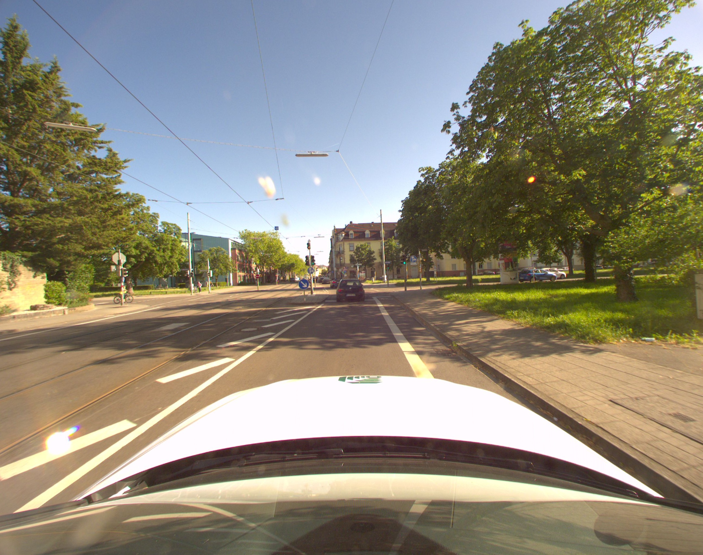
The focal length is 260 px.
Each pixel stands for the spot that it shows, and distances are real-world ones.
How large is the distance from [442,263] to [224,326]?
76.1m

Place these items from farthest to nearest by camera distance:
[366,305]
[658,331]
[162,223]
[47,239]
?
[162,223], [47,239], [366,305], [658,331]

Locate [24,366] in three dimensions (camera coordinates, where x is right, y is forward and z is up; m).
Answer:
(-6.28, 4.98, -1.70)

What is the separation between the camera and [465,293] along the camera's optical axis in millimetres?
13642

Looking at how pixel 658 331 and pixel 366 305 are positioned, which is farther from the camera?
pixel 366 305

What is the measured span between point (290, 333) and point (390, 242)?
55.0m

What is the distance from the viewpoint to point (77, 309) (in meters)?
15.4

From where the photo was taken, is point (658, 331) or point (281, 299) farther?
point (281, 299)

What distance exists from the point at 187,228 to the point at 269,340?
40206 millimetres

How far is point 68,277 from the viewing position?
1770cm

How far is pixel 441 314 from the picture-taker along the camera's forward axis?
29.7 feet

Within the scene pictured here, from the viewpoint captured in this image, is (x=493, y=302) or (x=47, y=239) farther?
(x=47, y=239)

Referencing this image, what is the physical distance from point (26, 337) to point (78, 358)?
19.4 feet

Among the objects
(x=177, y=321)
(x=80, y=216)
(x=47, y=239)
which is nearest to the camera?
(x=177, y=321)

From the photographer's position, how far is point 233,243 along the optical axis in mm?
77760

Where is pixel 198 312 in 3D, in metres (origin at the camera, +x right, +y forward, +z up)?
(-7.65, 12.72, -1.76)

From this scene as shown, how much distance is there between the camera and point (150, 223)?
37866mm

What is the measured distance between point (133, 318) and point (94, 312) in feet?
22.2

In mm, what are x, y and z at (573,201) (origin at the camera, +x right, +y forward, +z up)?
(7065, 8567, 2407)

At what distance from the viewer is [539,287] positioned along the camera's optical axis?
55.1 feet

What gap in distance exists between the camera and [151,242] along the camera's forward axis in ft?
109

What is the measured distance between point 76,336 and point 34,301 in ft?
43.3

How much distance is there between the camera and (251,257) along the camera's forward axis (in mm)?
79450
